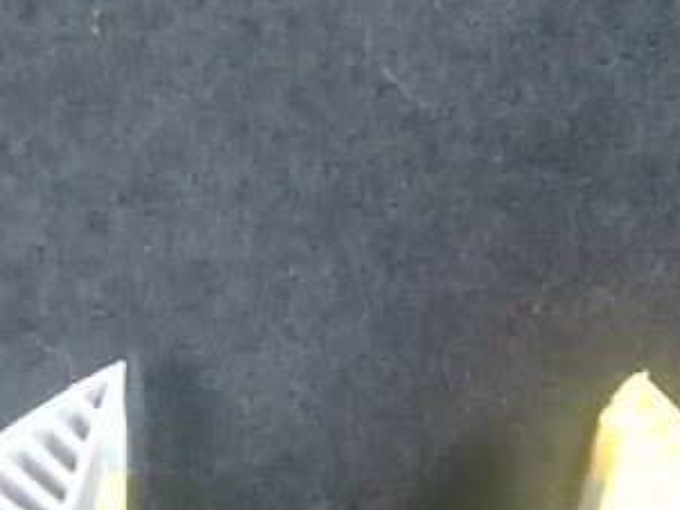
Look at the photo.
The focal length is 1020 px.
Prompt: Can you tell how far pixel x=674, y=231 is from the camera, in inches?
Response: About 6.3 in from the camera.

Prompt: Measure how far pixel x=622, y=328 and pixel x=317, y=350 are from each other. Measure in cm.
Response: approx 4.8 cm

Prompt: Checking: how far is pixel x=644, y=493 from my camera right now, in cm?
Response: Roughly 10.6 cm.

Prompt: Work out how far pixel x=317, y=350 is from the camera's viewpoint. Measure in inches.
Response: Somewhere near 5.7 in.

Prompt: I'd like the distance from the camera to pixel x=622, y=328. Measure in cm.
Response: Roughly 15.9 cm.

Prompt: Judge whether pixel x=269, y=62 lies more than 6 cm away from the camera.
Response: Yes.

